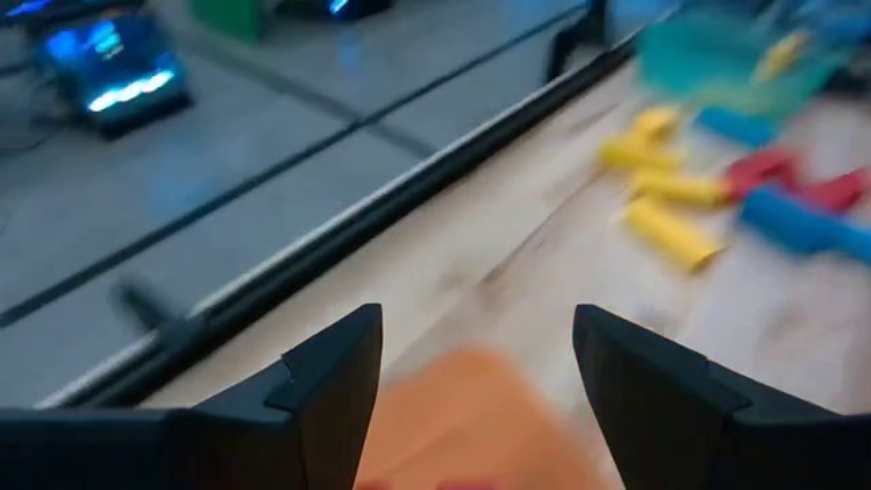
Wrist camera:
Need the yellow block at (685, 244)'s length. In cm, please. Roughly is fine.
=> approx. 8 cm
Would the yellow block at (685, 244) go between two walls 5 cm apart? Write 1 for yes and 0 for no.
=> 1
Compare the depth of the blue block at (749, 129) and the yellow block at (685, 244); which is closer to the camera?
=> the yellow block
